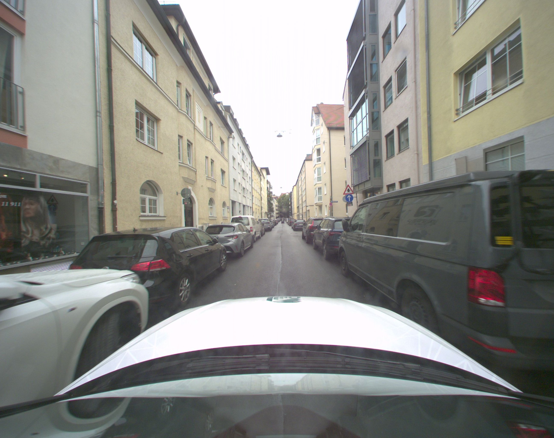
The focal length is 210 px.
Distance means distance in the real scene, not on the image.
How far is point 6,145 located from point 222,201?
16.1 metres

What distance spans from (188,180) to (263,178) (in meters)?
55.9

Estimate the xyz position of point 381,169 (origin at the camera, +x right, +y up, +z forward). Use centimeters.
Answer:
(562, 265, 1152)

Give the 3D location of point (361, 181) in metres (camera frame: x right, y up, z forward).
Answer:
(4.94, 2.19, 12.67)

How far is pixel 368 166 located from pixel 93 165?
12.0 m

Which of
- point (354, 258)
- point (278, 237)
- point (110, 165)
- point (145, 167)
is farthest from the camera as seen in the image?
point (278, 237)

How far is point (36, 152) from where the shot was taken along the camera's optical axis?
505 cm

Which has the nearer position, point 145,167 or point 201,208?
point 145,167

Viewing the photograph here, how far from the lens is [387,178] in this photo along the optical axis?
11.1 metres

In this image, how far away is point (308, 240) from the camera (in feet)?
42.4

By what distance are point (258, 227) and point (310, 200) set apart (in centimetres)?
3315

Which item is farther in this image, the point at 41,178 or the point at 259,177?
the point at 259,177

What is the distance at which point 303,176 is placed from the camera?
52.2 meters

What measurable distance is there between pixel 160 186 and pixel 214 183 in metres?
8.03

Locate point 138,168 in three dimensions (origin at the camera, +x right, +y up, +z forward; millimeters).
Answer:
(-5966, 2027, 8675)

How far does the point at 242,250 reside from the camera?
27.7ft

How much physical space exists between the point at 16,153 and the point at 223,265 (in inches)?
210

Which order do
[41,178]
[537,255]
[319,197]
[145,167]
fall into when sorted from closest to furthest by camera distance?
1. [537,255]
2. [41,178]
3. [145,167]
4. [319,197]

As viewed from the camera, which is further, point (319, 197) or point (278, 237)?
point (319, 197)

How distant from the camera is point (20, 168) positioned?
4729 millimetres

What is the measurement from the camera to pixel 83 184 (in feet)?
21.1

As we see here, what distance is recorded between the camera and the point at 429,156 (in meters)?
7.66

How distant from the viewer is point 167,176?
35.6 ft
